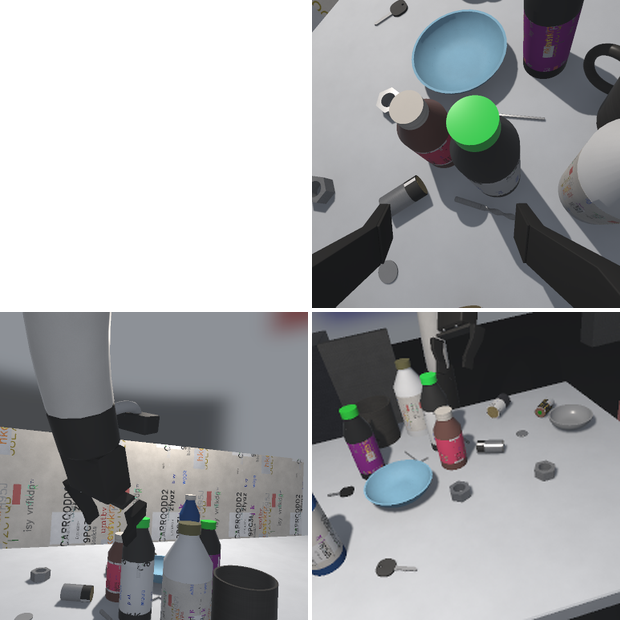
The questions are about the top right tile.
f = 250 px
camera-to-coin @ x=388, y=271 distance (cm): 27
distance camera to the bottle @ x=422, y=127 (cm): 21
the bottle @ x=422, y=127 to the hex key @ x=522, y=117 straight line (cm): 13
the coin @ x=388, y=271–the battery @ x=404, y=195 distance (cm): 9
